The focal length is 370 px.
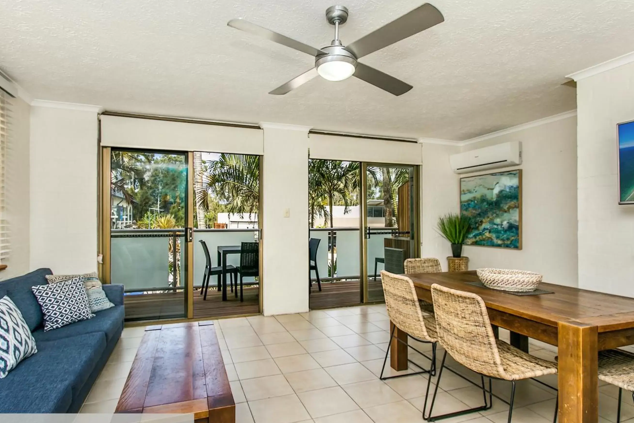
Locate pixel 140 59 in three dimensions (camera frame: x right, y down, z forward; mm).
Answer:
(-1349, -1165, 2793)

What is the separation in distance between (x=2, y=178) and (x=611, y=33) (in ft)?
15.8

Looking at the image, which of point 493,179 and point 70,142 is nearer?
point 70,142

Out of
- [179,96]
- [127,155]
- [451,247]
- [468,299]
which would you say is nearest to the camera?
[468,299]

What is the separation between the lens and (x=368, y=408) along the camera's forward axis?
97.3 inches

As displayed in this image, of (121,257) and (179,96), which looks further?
(121,257)

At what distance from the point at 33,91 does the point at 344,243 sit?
182 inches

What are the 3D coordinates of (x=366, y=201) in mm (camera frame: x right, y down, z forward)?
(727, -145, 5447)

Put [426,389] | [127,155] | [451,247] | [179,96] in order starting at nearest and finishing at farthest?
[426,389], [179,96], [127,155], [451,247]

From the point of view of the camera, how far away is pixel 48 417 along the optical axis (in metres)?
1.70

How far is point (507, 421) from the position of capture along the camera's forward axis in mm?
2205

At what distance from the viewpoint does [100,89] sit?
3.43 metres

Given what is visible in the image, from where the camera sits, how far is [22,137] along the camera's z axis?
140 inches

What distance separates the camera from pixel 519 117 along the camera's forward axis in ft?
14.6

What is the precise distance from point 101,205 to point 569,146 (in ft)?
17.6

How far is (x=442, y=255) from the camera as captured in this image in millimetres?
5738

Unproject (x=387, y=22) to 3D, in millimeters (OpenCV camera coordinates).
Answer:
(445, -1196, 2312)

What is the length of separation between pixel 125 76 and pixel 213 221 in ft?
8.09

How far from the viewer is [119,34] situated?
2408 millimetres

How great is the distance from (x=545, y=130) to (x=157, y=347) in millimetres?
4703

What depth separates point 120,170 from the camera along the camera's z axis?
14.3 ft

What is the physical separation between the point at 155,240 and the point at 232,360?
1.98 metres
